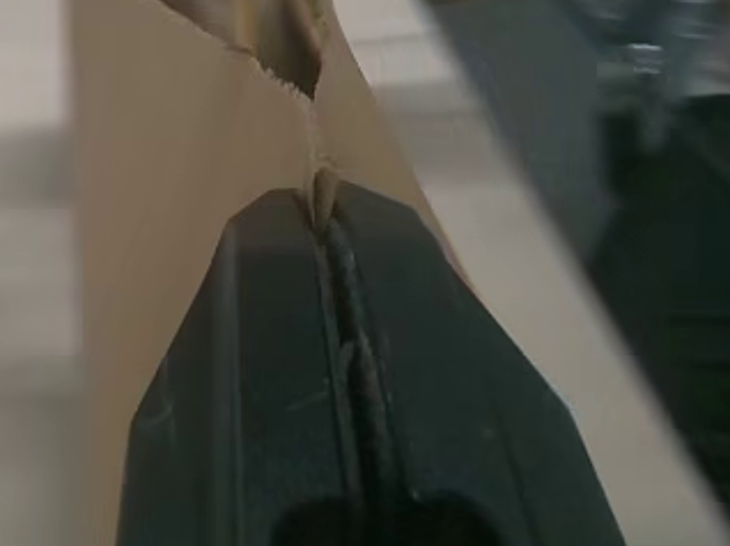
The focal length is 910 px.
Looking at this photo, would you say the point at (625, 416) is nearer to the camera than the point at (469, 129)? Yes or no?
Answer:
yes
Let me know the depth of the point at (278, 193). Use cm.
Answer:
9.0
Between the point at (643, 434) and the point at (354, 407), which is nearer the lens?
Answer:
point at (354, 407)
Work out how far the point at (639, 448) is from the camera's viewpoint. Use cm.
Answer:
27.3
For this image, determine the depth of the point at (588, 466). Use cm.
Answer:
6.7
